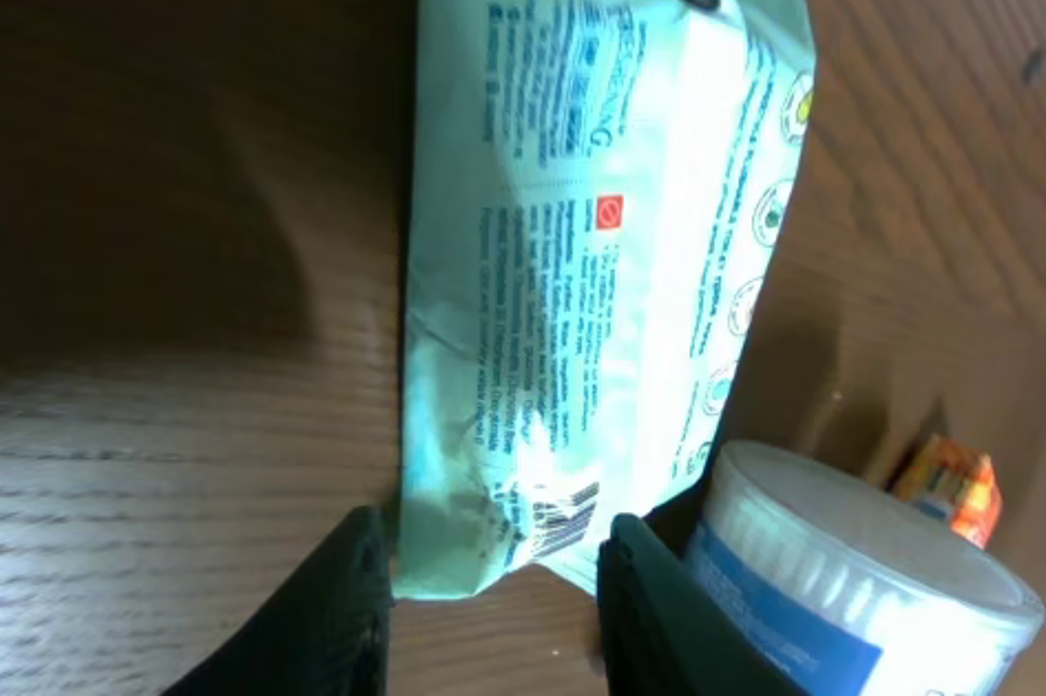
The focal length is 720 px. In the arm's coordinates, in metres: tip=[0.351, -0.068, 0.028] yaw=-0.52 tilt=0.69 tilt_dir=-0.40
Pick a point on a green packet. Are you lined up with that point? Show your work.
Green packet: at (615, 56)
Spot straight below the gripper: (346, 425)
Gap right in the picture ≈ 0.033 m
Gap up in the picture ≈ 0.061 m
Picture right, in the arm's axes = (cos(yaw), sin(yaw)) = (cos(-0.52), sin(-0.52)) = (0.868, -0.497)
Picture up, in the arm's axes = (-sin(yaw), cos(yaw)) = (0.497, 0.868)
Move = gap right * picture right + gap up * picture up = 0.033 * (0.868, -0.497) + 0.061 * (0.497, 0.868) = (0.059, 0.037) m
New position = tip + move = (0.351, -0.068) + (0.059, 0.037) = (0.410, -0.031) m
Distance to move = sqrt(0.059^2 + 0.037^2) = 0.070 m
Lined up (within 0.02 m)? 0.070 >= 0.02, so no
